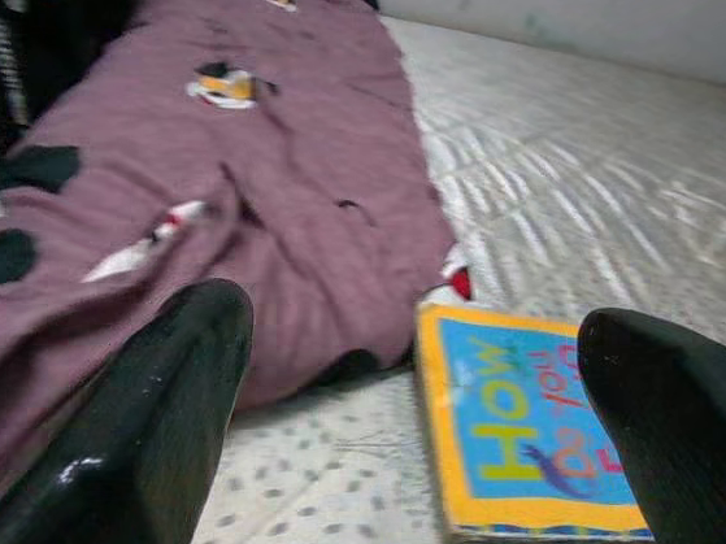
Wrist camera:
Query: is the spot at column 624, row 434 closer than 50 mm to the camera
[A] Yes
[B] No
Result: [B] No
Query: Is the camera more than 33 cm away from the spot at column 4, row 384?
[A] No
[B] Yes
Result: [A] No
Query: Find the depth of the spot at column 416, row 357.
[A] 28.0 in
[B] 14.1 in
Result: [B] 14.1 in
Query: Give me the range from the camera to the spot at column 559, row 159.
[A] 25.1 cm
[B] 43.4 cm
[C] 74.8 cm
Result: [C] 74.8 cm
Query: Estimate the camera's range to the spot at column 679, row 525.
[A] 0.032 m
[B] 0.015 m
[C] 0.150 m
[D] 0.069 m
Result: [D] 0.069 m
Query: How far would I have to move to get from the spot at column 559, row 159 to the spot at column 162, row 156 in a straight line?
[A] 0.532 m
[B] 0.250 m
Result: [A] 0.532 m
